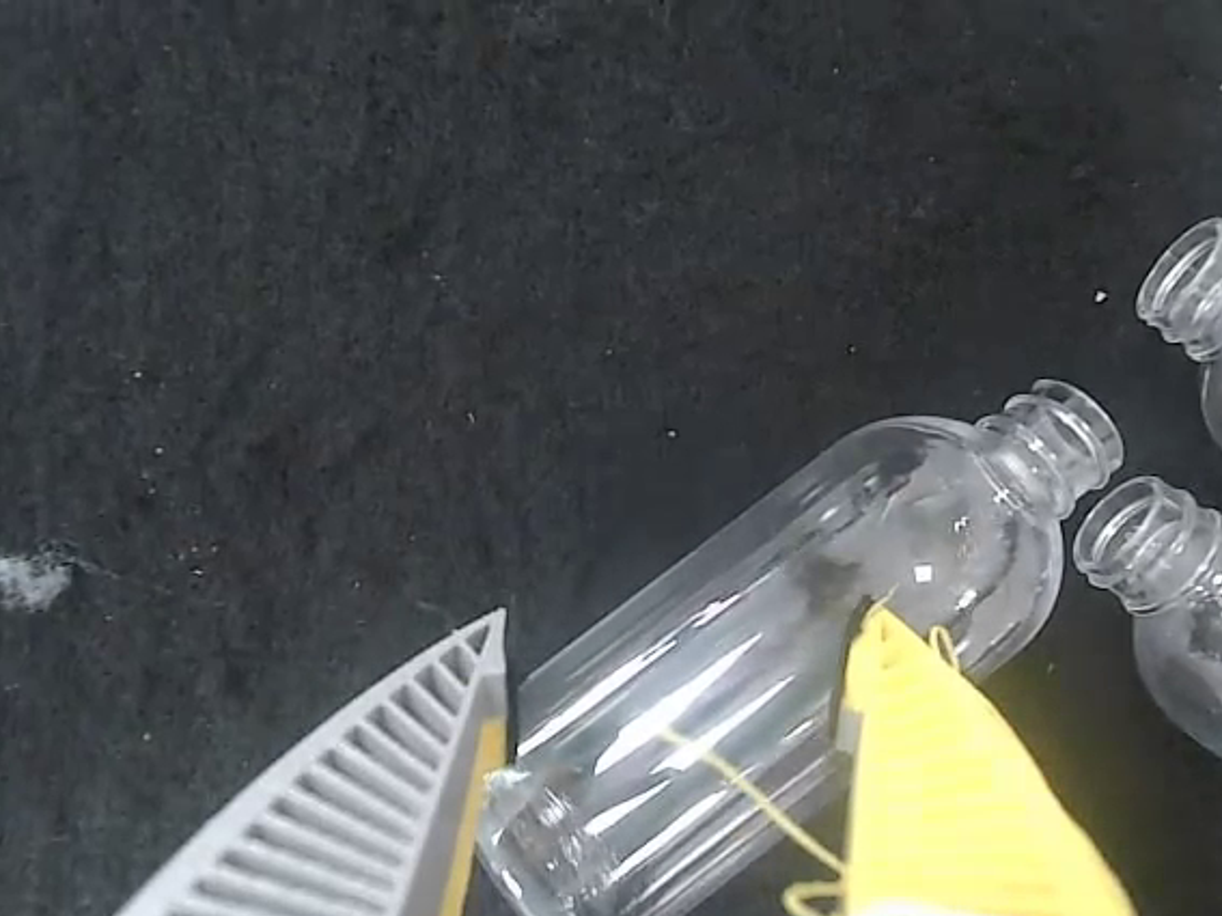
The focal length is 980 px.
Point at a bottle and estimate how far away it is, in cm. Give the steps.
Location: (611, 830)
Endpoints: (497, 882), (1097, 408)
Span in pixels = sqrt((1097 - 497)^2 + (882 - 408)^2) = 765 px
Actual span: about 11.3 cm
Distance from the camera = focal length * actual span / span in pixels = 980 * 11.3 / 765 = 14.5 cm
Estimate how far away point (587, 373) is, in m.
0.171
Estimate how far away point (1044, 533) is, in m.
0.147
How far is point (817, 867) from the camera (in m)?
0.173
